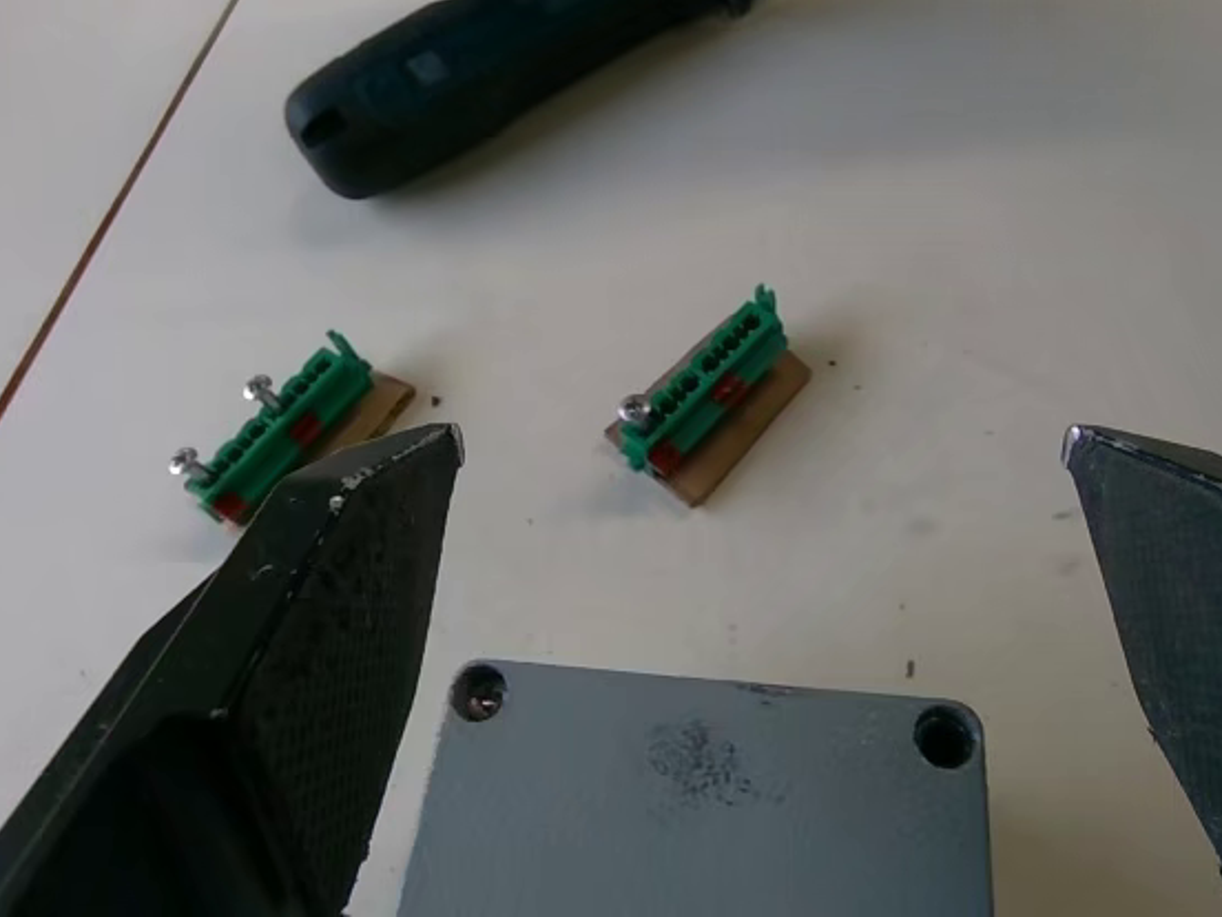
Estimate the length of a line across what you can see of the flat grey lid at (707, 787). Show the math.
True size ≈ 7.1 cm
Opposite edges: (426, 787), (986, 787)
Size in pixels = 986 - 426 = 560 px
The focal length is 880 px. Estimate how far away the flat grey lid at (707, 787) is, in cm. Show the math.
Depth = focal length × true size / size in pixels = 880 × 7.1 / 560 = 11.2 cm
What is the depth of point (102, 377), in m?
0.23
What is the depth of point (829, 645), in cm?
17.1
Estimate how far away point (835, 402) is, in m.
0.20
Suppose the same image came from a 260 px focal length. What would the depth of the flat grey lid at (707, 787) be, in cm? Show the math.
Depth = focal length × true size / size in pixels = 260 × 7.1 / 560 = 3.3 cm
